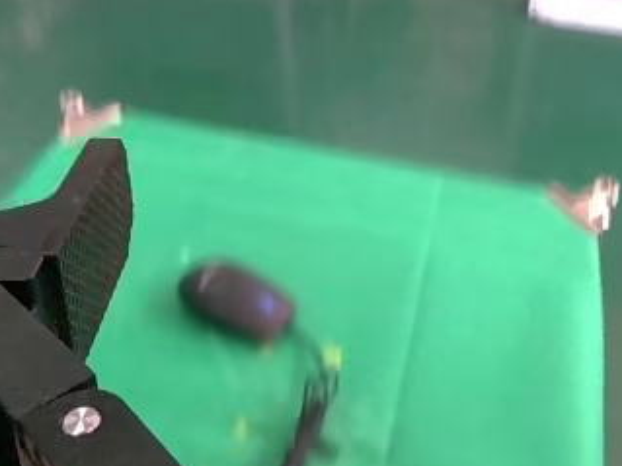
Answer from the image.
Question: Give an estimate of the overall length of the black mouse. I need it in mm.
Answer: 93

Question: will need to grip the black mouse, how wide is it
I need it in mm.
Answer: 48

